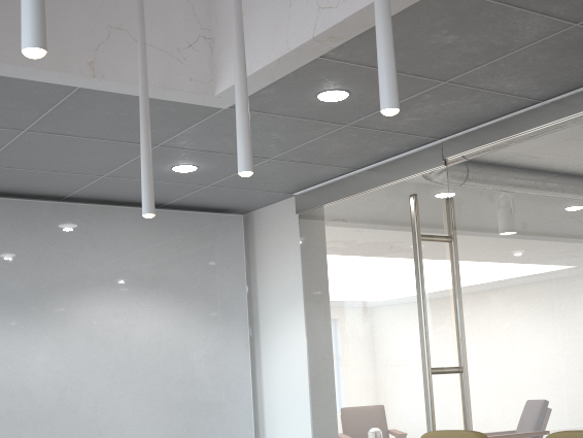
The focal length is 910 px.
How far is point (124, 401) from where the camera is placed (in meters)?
8.18

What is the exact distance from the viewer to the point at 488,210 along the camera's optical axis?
22.0ft

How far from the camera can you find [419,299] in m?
6.96

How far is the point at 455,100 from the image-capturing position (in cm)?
617

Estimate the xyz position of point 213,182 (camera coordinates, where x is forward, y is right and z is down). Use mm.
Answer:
(8090, -686, -315)

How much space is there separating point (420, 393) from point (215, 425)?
2.38m

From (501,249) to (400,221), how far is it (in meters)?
1.12

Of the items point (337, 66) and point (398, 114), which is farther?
point (398, 114)

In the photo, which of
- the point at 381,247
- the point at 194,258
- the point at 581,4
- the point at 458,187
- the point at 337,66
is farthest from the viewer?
the point at 194,258

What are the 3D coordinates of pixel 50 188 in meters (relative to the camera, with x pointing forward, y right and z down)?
(7.91, -2.08, -0.26)

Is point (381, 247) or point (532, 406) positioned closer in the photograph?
point (532, 406)

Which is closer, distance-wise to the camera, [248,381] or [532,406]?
[532,406]

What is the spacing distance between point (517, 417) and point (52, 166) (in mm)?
4005

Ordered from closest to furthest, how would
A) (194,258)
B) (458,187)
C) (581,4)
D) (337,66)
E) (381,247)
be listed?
(581,4)
(337,66)
(458,187)
(381,247)
(194,258)

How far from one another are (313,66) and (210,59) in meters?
0.76

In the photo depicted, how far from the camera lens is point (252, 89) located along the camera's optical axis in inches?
223

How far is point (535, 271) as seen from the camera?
6316 mm

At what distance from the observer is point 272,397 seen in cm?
892

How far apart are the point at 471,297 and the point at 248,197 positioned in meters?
2.75

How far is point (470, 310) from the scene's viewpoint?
6790 mm

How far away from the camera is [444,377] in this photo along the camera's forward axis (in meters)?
6.96

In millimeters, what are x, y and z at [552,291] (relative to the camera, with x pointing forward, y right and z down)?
(6183, 1768, 490)

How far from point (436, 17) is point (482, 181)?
2.25 metres
